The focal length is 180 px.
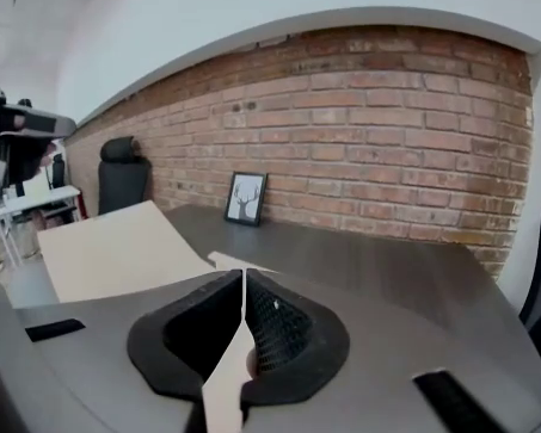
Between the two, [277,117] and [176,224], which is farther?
[176,224]

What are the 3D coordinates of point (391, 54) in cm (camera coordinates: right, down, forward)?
(39.6, -46.7, 37.0)

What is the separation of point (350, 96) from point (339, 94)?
0.113 feet

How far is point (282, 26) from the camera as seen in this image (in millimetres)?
365

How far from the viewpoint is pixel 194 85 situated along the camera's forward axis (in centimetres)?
64.5

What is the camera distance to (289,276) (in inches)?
17.32

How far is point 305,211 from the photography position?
0.673 metres

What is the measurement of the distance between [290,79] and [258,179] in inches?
15.21

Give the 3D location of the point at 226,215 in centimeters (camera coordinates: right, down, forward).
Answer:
(-17.8, -0.2, 71.8)

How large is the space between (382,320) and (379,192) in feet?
1.278

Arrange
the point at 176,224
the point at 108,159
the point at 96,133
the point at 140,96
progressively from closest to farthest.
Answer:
1. the point at 176,224
2. the point at 140,96
3. the point at 108,159
4. the point at 96,133

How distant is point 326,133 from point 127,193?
1184mm

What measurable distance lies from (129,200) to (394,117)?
1.386 meters

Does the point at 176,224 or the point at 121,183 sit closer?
the point at 176,224

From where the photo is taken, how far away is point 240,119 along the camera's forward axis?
2.081 ft

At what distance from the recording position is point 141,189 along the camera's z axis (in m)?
0.921

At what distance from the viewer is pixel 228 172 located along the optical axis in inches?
29.13

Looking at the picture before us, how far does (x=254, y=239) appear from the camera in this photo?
1.960ft

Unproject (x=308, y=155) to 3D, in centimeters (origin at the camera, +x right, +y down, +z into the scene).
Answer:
(13.5, -20.5, 59.5)

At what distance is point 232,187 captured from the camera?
0.717 metres

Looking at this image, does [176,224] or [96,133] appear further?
[96,133]

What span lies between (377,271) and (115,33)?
1857 millimetres

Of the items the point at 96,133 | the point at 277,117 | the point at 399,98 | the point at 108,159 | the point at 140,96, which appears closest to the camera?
the point at 399,98
